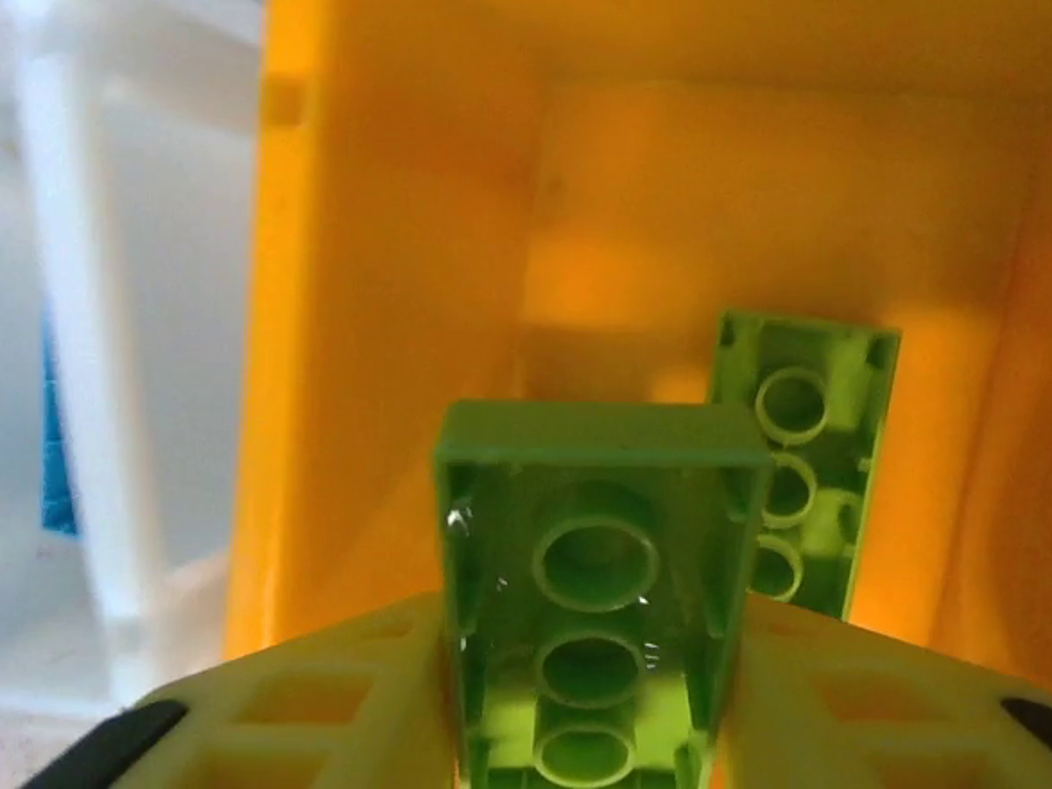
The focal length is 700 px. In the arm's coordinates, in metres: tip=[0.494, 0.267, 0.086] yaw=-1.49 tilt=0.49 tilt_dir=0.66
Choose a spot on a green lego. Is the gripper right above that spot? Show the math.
Green lego: pixel (592, 538)
Where the gripper would land: (586, 626)
Error right in the picture ≈ 0.005 m
Error up in the picture ≈ 0.018 m
Picture right, in the arm's axes = (cos(yaw), sin(yaw)) = (cos(-1.49), sin(-1.49)) = (0.081, -0.997)
Picture up, in the arm's axes = (-sin(yaw), cos(yaw)) = (0.997, 0.081)
Move = error right × picture right + error up × picture up = 0.005 × (0.081, -0.997) + 0.018 × (0.997, 0.081) = (0.018, -0.004) m
Target = tip + move = (0.494, 0.267) + (0.018, -0.004) = (0.512, 0.263) m
Length of the move = √(0.018² + (-0.004)²) = 0.018 m
Lined up (within 0.02 m)? 0.018 < 0.02, so yes
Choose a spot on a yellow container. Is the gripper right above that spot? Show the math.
Yellow container: pixel (395, 287)
Where the gripper would land: (586, 626)
Error right in the picture ≈ -0.032 m
Error up in the picture ≈ 0.047 m
Picture right, in the arm's axes = (cos(yaw), sin(yaw)) = (cos(-1.49), sin(-1.49)) = (0.081, -0.997)
Picture up, in the arm's axes = (-sin(yaw), cos(yaw)) = (0.997, 0.081)
Move = error right × picture right + error up × picture up = -0.032 × (0.081, -0.997) + 0.047 × (0.997, 0.081) = (0.044, 0.036) m
Target = tip + move = (0.494, 0.267) + (0.044, 0.036) = (0.538, 0.303) m
Length of the move = √(0.044² + 0.036²) = 0.057 m
Lined up (within 0.02 m)? 0.057 ≥ 0.02, so no
